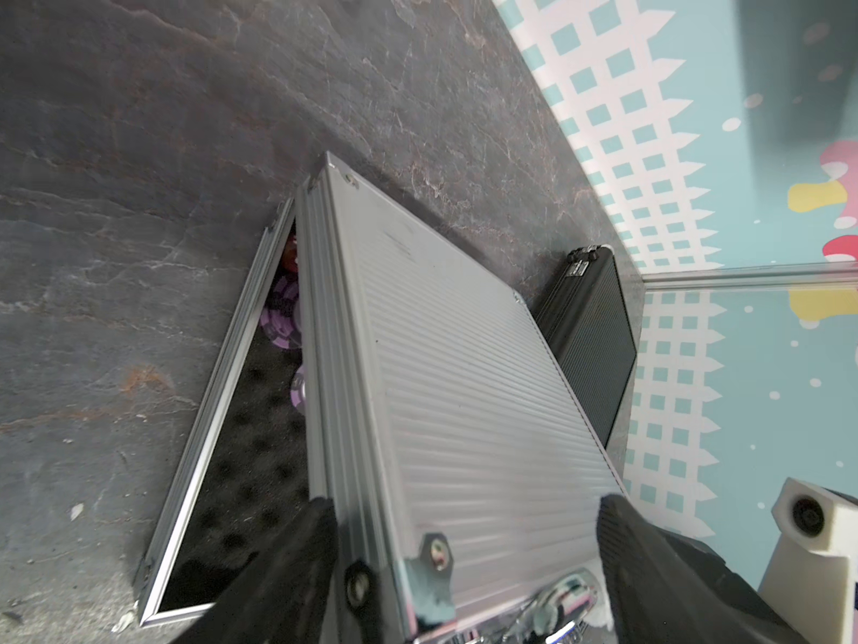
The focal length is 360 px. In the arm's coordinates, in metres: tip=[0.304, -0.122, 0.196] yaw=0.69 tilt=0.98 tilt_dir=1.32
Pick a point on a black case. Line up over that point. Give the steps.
Black case: pixel (583, 322)
Spot straight below the gripper: (426, 500)
Gap right in the picture ≈ 0.346 m
Gap up in the picture ≈ 0.054 m
Picture right, in the arm's axes = (cos(yaw), sin(yaw)) = (cos(0.69), sin(0.69)) = (0.771, 0.637)
Picture up, in the arm's axes = (-sin(yaw), cos(yaw)) = (-0.637, 0.771)
Move = gap right × picture right + gap up × picture up = 0.346 × (0.771, 0.637) + 0.054 × (-0.637, 0.771) = (0.232, 0.262) m
New position = tip + move = (0.304, -0.122) + (0.232, 0.262) = (0.536, 0.140) m
Length of the move = √(0.232² + 0.262²) = 0.350 m
Lined up before the move (within 0.02 m)? 0.350 ≥ 0.02, so no
